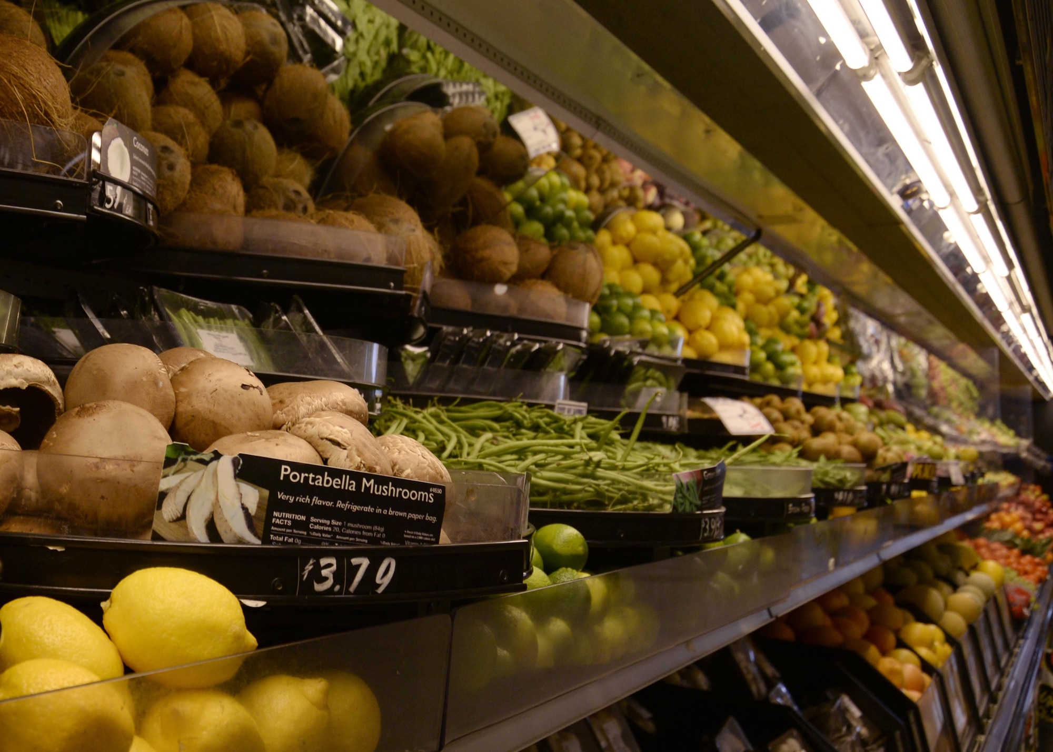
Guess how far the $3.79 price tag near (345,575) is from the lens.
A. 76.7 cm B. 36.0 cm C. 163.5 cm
A. 76.7 cm
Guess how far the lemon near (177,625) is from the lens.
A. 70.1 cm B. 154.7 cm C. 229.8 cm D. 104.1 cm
A. 70.1 cm
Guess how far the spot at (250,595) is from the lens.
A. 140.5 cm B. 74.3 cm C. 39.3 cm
B. 74.3 cm
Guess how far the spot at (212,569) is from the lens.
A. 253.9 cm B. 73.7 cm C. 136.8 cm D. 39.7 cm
B. 73.7 cm
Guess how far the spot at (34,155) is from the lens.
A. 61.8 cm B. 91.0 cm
B. 91.0 cm
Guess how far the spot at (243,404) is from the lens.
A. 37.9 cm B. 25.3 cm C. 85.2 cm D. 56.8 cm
C. 85.2 cm
